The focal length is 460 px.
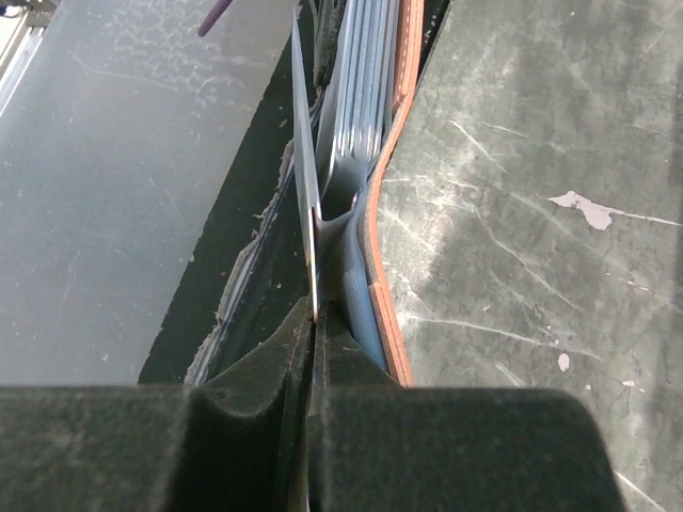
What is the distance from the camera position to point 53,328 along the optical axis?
39.0cm

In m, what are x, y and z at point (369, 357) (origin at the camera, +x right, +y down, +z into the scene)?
(0.006, 0.021, 0.095)

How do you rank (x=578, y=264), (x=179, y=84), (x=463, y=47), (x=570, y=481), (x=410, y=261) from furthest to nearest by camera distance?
(x=179, y=84) → (x=463, y=47) → (x=410, y=261) → (x=578, y=264) → (x=570, y=481)

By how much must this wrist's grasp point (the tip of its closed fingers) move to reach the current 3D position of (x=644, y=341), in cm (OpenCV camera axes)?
(15.3, 2.3, 7.4)

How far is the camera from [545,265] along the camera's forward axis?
0.251 metres

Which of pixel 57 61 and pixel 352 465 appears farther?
pixel 57 61

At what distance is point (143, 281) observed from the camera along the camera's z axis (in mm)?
362

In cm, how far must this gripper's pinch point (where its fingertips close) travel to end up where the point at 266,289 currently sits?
17.4

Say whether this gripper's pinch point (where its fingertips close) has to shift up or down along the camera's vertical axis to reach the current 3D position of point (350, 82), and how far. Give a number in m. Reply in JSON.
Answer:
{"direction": "up", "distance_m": 0.060}

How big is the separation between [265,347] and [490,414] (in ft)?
0.245

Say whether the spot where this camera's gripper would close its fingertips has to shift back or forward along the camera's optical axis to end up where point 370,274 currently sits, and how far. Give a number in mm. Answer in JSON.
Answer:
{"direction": "back", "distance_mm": 50}

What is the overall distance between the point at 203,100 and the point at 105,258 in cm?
15.9

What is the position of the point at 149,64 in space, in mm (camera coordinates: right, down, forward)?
(-188, -188, 448)

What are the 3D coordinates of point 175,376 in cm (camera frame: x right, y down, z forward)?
(-11.6, 8.4, 32.1)

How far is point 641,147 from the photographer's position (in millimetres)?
249

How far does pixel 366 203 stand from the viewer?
0.330ft

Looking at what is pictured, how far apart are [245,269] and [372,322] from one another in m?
0.236

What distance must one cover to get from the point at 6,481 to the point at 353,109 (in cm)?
9.8

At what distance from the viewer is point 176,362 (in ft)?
1.063

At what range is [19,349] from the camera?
0.399 m

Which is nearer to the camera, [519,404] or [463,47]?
[519,404]

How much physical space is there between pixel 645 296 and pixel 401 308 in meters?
0.124

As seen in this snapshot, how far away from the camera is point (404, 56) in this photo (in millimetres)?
110

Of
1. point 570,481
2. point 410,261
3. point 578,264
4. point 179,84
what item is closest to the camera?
point 570,481

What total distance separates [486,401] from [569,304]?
0.235 meters

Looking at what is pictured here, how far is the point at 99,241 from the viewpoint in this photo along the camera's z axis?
1.306 ft

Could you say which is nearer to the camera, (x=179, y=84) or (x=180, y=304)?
(x=180, y=304)
